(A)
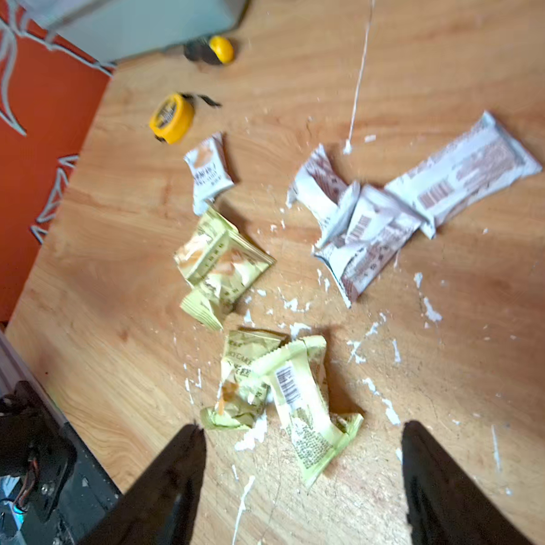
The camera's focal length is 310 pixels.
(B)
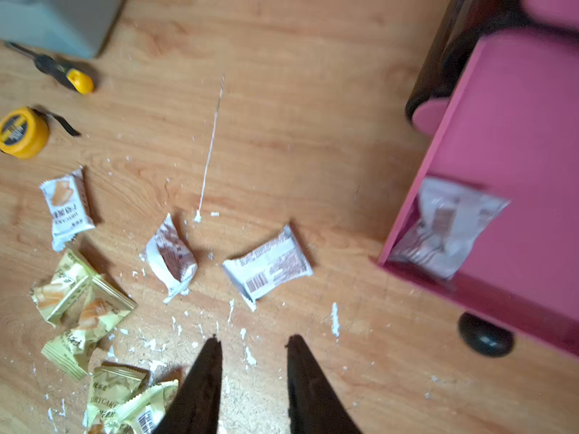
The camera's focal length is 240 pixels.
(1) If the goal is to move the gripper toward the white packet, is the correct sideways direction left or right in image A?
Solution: Right
